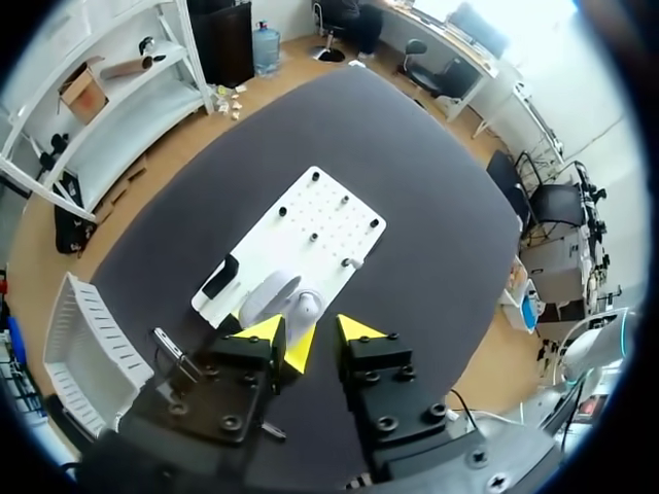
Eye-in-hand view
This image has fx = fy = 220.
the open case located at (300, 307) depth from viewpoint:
12.9 centimetres
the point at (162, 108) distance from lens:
99.6 centimetres
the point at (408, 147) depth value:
40.5 centimetres
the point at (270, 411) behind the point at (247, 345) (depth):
18.1 centimetres
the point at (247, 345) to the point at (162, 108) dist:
166.5 centimetres
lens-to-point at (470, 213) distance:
39.5 centimetres
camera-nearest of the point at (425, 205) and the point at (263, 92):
the point at (425, 205)
